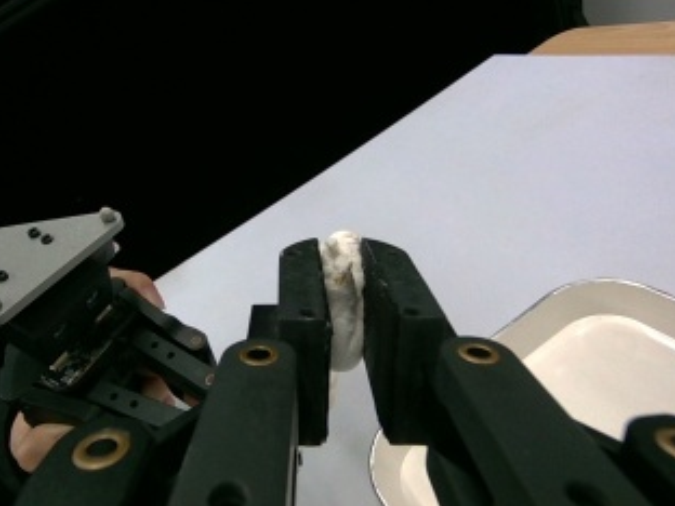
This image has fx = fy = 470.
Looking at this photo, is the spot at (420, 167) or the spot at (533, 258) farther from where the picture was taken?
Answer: spot at (420, 167)
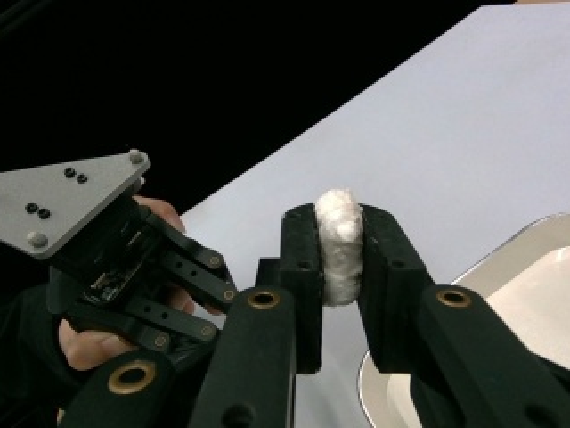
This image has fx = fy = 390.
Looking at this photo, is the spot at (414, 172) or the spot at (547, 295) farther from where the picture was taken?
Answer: spot at (414, 172)
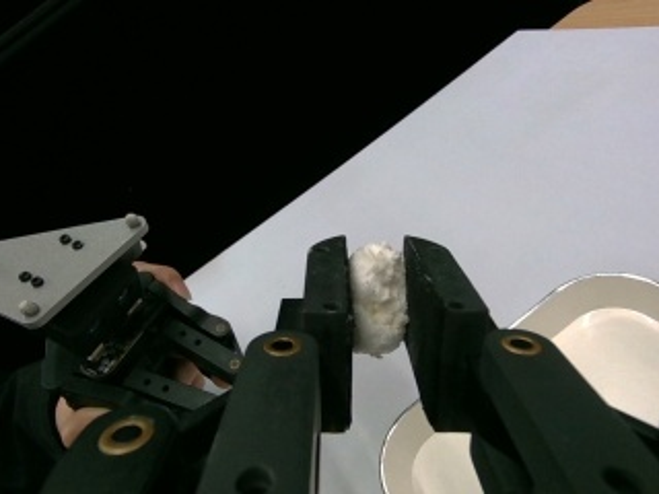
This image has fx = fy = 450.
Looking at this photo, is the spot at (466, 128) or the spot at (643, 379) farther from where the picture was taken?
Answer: spot at (466, 128)
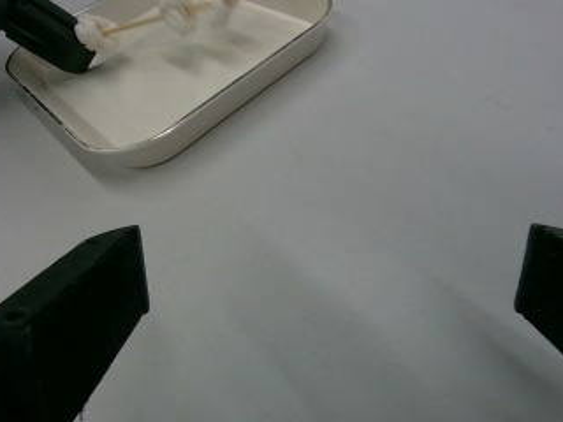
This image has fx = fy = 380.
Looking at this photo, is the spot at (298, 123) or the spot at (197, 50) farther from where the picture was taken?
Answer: spot at (197, 50)
